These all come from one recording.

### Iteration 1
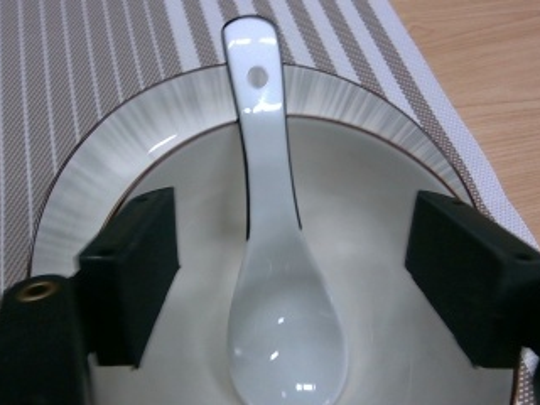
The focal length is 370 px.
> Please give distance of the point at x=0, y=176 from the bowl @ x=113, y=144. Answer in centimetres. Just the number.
7.0
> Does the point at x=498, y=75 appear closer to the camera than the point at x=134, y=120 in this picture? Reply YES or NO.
NO

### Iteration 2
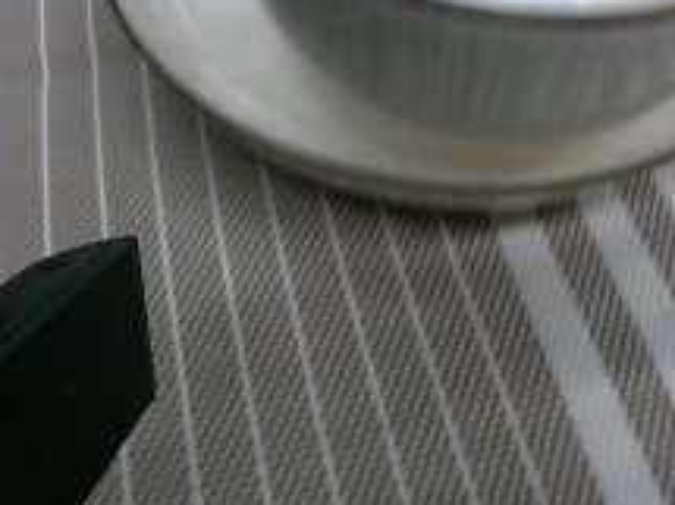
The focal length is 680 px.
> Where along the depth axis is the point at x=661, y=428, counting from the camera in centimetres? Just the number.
13.6
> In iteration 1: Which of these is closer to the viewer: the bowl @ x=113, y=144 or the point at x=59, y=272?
point at x=59, y=272
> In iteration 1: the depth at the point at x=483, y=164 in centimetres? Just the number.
20.7
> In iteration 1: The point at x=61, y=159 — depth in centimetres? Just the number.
18.9
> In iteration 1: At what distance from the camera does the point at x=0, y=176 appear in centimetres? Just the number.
18.2
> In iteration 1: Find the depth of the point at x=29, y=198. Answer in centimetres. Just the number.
17.8
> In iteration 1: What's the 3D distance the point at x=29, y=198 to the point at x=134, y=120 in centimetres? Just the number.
6.8
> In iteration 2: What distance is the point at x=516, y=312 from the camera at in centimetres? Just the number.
15.1
